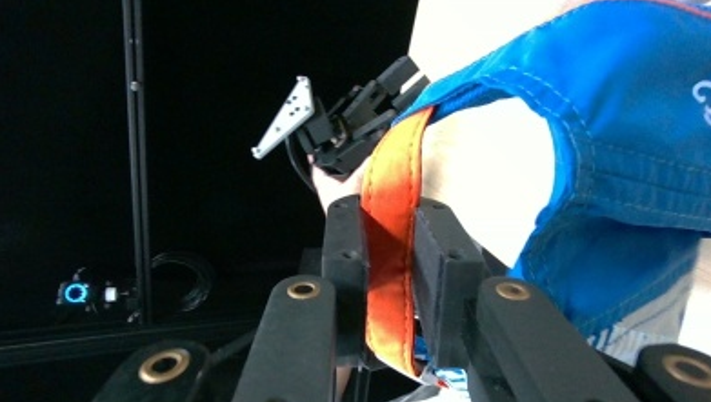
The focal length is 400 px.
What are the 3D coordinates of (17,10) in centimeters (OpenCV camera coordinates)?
(-77.2, -43.6, 89.3)

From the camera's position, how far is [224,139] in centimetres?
117.4

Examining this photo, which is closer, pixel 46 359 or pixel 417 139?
pixel 417 139

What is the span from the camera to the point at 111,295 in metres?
1.29

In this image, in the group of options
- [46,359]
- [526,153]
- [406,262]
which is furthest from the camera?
[46,359]

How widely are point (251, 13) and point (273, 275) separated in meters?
0.89

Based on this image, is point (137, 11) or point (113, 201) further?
point (113, 201)

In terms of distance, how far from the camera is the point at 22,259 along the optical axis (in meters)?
1.14

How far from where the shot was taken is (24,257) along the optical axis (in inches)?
44.74

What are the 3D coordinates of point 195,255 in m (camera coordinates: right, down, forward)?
(-0.540, 0.184, 1.326)

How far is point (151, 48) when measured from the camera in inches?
39.54

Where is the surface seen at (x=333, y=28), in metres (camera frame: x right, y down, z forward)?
(-0.063, -0.502, 1.147)

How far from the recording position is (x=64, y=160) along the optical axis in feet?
3.46

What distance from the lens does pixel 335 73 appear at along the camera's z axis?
3.952 feet

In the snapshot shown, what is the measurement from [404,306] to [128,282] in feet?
4.64

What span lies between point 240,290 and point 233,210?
0.34 m

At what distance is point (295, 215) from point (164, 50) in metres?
0.64

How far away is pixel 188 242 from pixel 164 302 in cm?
27.8

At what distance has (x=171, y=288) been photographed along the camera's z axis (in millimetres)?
1376

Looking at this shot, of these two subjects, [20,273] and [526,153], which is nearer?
[526,153]

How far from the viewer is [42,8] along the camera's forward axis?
904mm

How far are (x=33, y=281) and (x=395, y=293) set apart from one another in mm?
1461

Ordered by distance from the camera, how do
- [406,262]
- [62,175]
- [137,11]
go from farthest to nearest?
1. [62,175]
2. [137,11]
3. [406,262]
